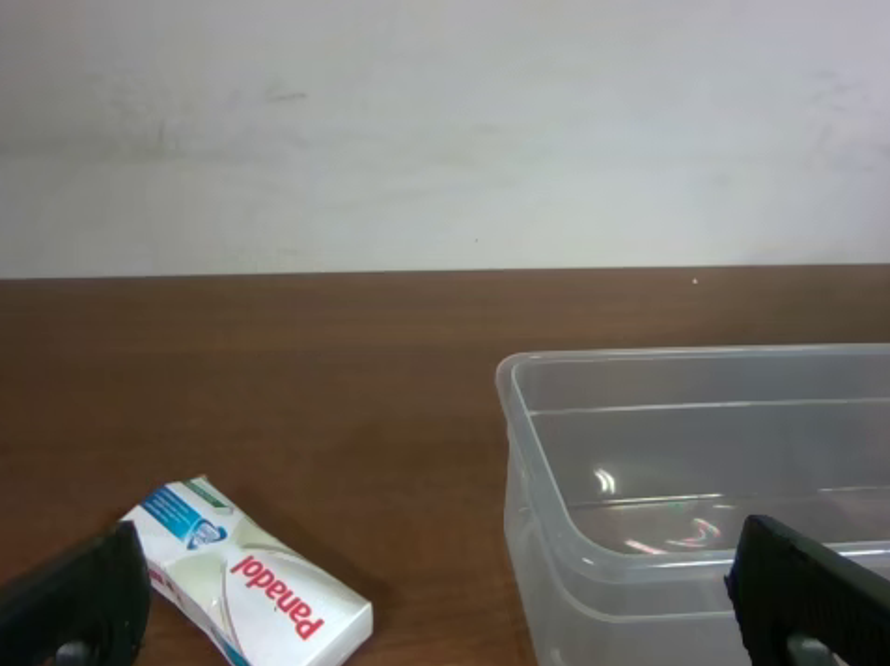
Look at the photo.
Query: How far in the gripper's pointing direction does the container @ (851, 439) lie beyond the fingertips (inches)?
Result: 8.4 inches
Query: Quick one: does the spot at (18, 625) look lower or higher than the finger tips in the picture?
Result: lower
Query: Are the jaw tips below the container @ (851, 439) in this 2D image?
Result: yes
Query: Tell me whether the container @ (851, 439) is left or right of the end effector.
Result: right
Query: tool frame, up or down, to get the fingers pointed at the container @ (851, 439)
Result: down
